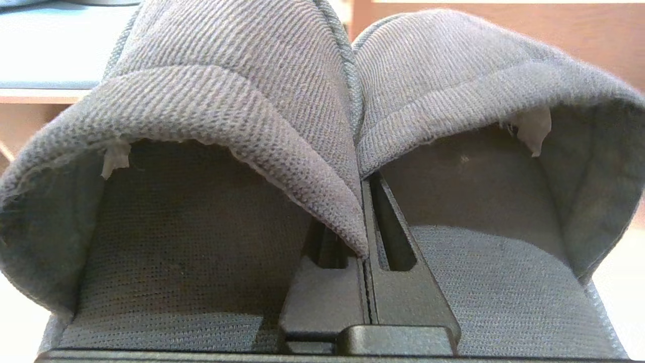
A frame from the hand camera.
The camera is separated from the spot at 25,77 by 0.665 m.
The spot at 25,77 lies at a distance from the spot at 42,61 of about 0.045 m.
The estimated depth of the spot at 48,79 from the camera is 0.668 m.
Measured from the camera, the spot at 42,61 is 0.670 m away.
